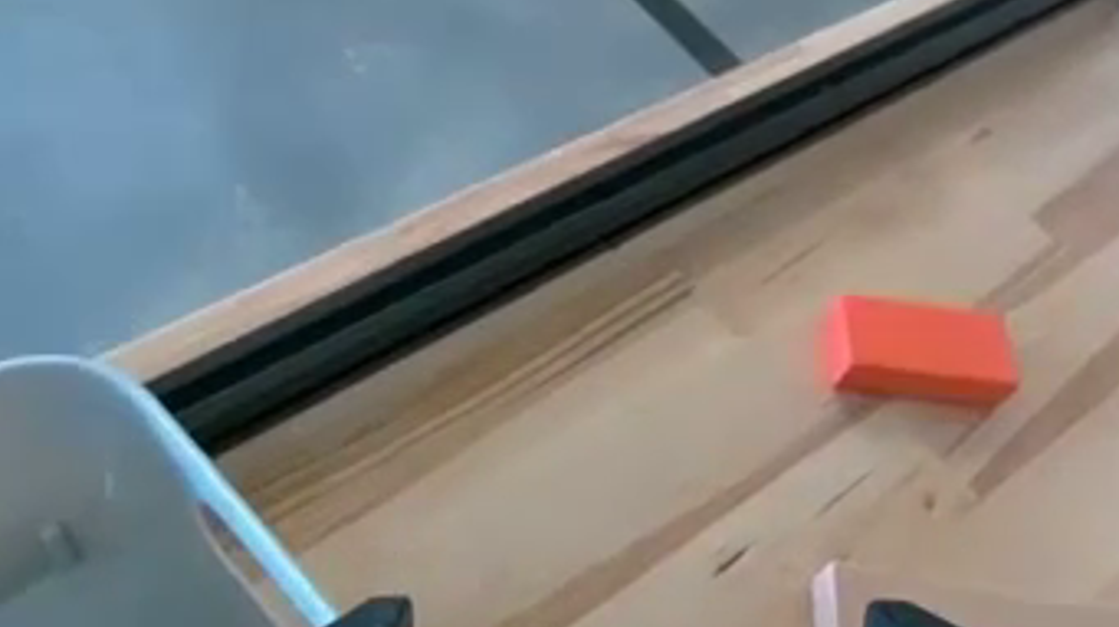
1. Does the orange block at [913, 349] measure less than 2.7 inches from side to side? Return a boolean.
True
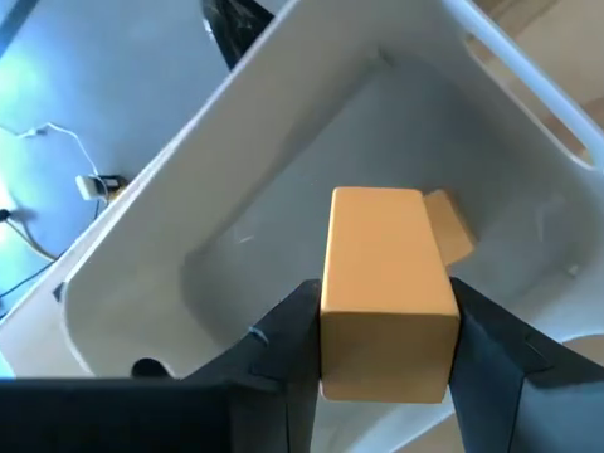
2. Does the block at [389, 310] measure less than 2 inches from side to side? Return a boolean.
True
